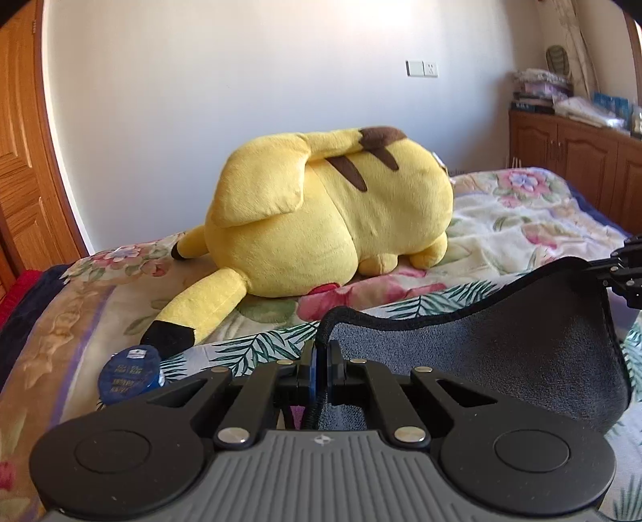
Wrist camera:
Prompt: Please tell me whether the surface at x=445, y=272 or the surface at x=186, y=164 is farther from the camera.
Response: The surface at x=186, y=164

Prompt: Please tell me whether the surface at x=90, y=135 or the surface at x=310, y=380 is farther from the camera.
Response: The surface at x=90, y=135

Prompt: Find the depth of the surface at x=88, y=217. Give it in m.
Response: ~1.21 meters

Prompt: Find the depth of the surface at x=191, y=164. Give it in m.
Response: ~1.21 meters

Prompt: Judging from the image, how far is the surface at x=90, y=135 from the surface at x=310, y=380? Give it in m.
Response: ~1.62 meters

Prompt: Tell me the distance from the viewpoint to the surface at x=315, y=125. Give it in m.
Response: ~1.23 meters

